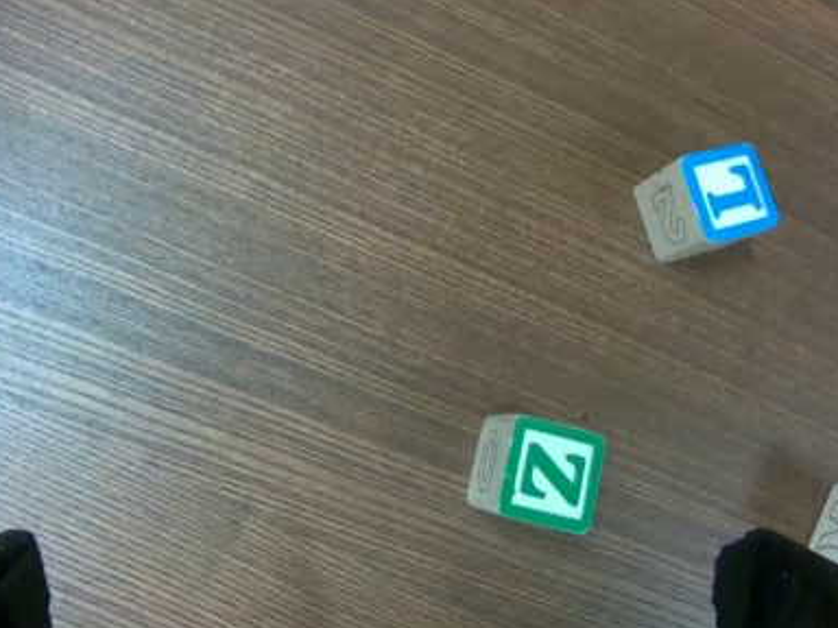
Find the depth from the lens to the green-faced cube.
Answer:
Approx. 20.8 cm
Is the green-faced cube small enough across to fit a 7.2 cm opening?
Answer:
Yes
